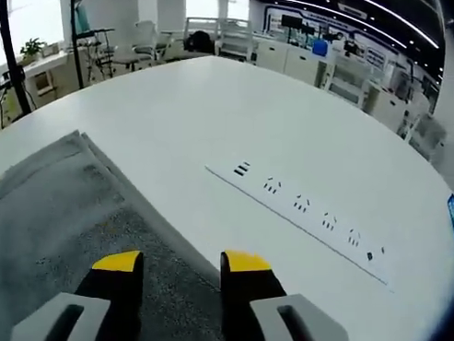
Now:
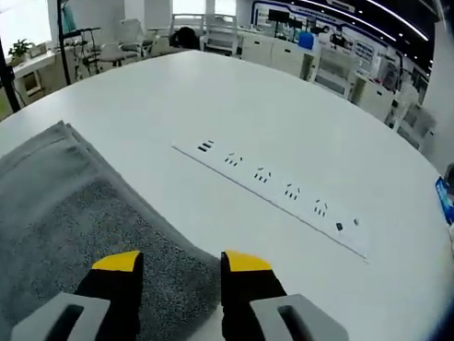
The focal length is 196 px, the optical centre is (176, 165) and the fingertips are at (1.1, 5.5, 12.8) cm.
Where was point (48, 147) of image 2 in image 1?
[62, 162]
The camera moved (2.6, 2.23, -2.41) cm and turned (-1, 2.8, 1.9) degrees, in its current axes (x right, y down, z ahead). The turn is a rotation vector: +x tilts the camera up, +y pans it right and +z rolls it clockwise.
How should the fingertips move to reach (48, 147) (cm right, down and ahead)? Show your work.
In image 1: (62, 162)
Lens distortion: too large to triangulate
Estimated depth ≈ 26.2 cm
Right of the camera ≈ -20.5 cm
Down from the camera ≈ -2.8 cm
Offset = (right, down, depth) − fingertips = (-20.5, -2.8, 26.2) − (1.1, 5.5, 12.8) = (-21.6, -8.3, 13.4) cm
Would closing now pinch that exact spot? no
